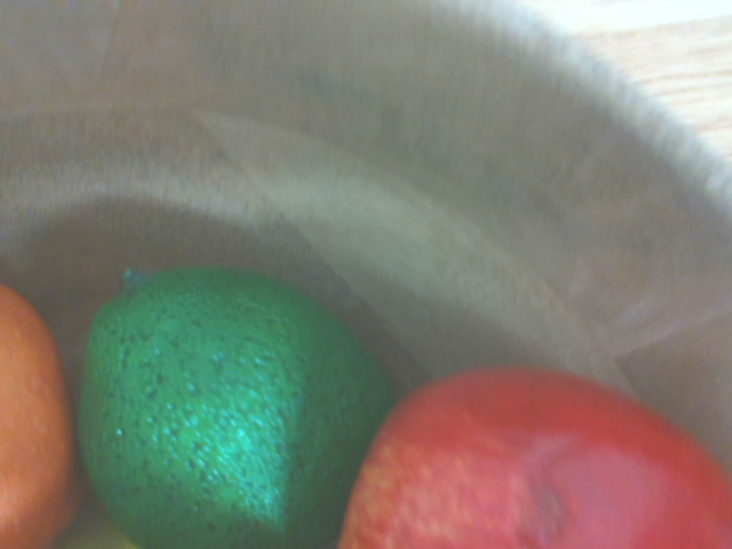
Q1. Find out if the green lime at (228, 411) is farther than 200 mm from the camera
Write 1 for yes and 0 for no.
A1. 0

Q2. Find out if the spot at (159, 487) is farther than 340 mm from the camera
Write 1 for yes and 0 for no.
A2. 0

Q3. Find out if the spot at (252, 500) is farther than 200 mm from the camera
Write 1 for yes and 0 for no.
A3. 0

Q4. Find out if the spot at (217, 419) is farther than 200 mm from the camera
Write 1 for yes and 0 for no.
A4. 0

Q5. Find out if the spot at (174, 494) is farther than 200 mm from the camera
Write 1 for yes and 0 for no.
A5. 0

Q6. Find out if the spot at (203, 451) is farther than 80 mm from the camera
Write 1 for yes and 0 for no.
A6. 1

